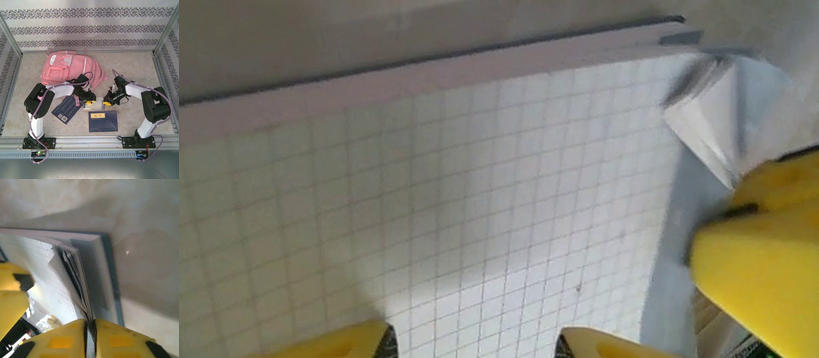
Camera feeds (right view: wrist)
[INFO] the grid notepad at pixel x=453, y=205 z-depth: 11 cm
